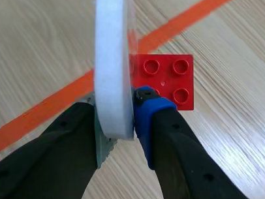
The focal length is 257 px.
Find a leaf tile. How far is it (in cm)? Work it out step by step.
Position in the image: (113, 81)
Edge pixels: (94, 56), (129, 55)
Apparent size = √((129 − 94)² + (56 − 55)²) = 35 px
Physical size ≈ 1.3 cm
Distance from the camera = focal length × physical size ÷ apparent size = 257 × 1.3 ÷ 35 = 9.5 cm
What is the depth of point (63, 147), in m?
0.083
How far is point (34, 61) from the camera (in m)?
0.265
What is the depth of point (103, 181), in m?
0.226
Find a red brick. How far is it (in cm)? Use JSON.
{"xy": [168, 81], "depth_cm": 15.1}
